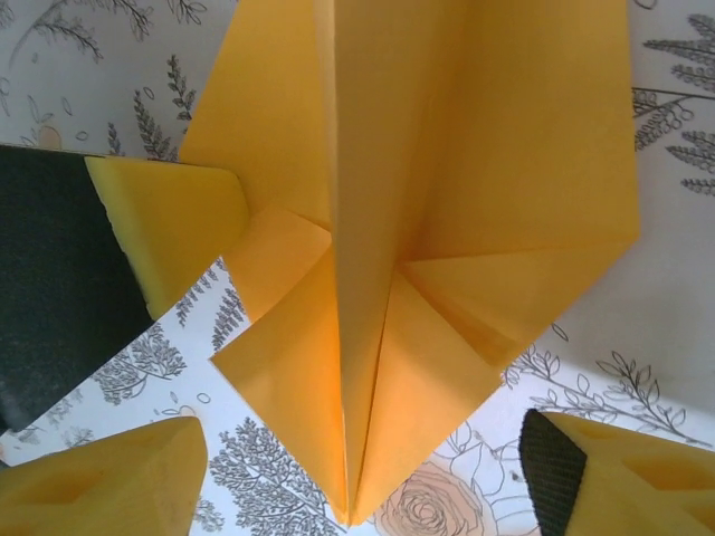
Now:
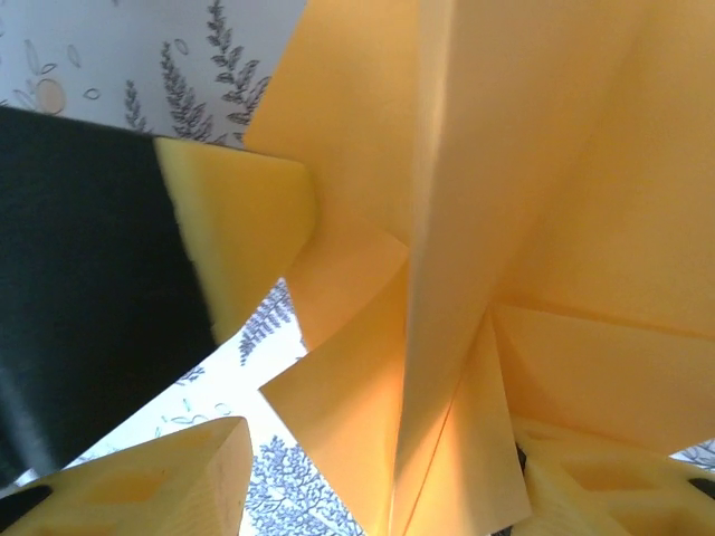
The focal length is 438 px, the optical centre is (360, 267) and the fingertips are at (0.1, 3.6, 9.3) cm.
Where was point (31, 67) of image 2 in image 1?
[34, 117]
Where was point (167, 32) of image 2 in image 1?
[137, 82]
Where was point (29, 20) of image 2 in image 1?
[31, 80]
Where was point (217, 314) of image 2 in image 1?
[151, 294]
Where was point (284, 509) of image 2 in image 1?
[260, 485]
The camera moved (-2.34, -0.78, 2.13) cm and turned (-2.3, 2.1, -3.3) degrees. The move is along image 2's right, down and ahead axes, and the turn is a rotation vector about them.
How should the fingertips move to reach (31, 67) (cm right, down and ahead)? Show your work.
In image 1: (34, 117)
Lens distortion: small, but the shift is too small to rely on once the turn is undone
Depth ≈ 14.2 cm
Right of the camera ≈ -10.8 cm
Down from the camera ≈ -6.6 cm
From the fingertips = (right, down, depth) - fingertips = (-10.8, -6.6, 14.2) - (0.1, 3.6, 9.3) = (-10.9, -10.2, 4.9) cm
Between the fingers? no
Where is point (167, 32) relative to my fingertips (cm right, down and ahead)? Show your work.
In image 1: (137, 82)
Lens distortion: small
Corrected for the turn = (137, 82) rotated by (2.3, -2.1, 3.3) degrees = (124, 43)
Disparity in x = 124 - 167 = -43 px
Pixels from centre = 124 - 360 = -236 px
Depth = (focal length * move right - pixels from centre * move ahead) / disparity = (438 * (-2.34) - (-236) * 2.13) / (-43) = (-1024.92 - (-502.68)) / (-43) = -522.24 / (-43) = 12.1 cm
Right of the camera = (x - centre x) * depth / focal length = (167 - 360) * 12.1 / 438 = -5.3 cm
Down from the camera = (y - centre y) * depth / focal length = (32 - 267) * 12.1 / 438 = -6.5 cm
From the fingertips = (right, down, depth) - fingertips = (-5.3, -6.5, 12.1) - (0.1, 3.6, 9.3) = (-5.4, -10.1, 2.8) cm
Between the fingers? no
